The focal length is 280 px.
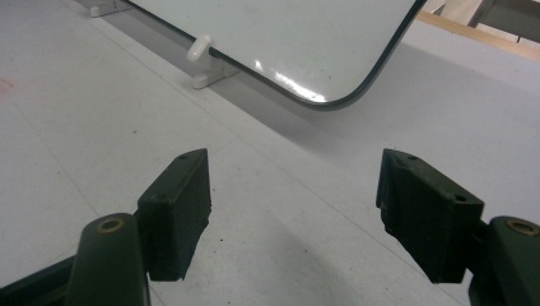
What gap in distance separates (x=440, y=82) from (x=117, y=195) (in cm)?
27.7

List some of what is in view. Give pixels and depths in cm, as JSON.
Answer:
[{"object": "pale tabletop", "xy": [94, 115], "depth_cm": 19.3}]

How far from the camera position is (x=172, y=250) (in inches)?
2.74

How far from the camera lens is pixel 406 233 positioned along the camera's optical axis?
0.271ft

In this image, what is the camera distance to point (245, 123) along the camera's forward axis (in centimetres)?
19.8

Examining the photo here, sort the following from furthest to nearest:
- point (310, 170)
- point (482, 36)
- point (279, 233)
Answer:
point (482, 36), point (310, 170), point (279, 233)

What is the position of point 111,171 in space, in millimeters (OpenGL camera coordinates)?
(-94, -11, -163)

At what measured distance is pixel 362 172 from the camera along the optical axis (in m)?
0.176

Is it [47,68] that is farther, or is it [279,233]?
[47,68]

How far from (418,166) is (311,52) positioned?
114 millimetres

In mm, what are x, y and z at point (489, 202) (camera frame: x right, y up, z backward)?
(135, -30, -169)

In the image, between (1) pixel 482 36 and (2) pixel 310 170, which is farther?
(1) pixel 482 36

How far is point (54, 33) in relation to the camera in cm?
25.9

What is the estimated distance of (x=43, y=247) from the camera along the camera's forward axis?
0.132m

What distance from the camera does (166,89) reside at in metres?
0.216

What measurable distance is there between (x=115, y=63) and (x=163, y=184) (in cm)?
20.9

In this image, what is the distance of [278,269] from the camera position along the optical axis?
133mm
